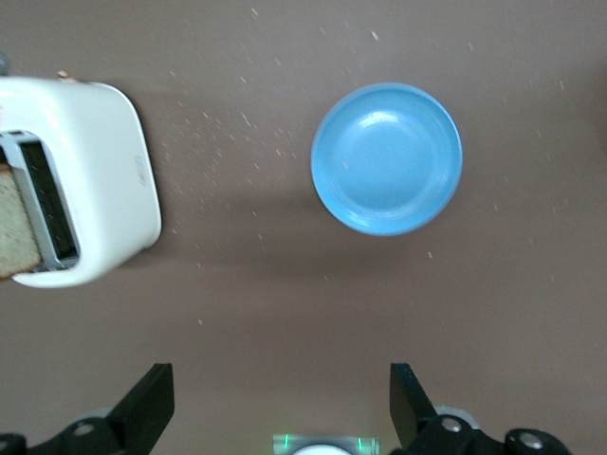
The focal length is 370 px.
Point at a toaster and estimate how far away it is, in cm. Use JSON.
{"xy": [72, 142], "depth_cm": 36.7}
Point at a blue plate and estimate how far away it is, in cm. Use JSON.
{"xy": [386, 149], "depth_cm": 50.0}
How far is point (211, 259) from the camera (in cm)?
56.9
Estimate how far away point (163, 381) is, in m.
0.140
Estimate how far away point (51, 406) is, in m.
0.674
